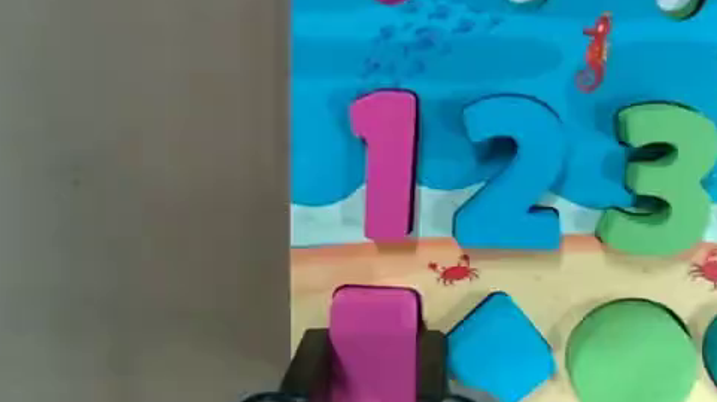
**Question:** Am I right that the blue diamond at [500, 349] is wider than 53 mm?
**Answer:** no

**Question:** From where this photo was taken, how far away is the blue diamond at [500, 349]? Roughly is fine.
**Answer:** ~6 in

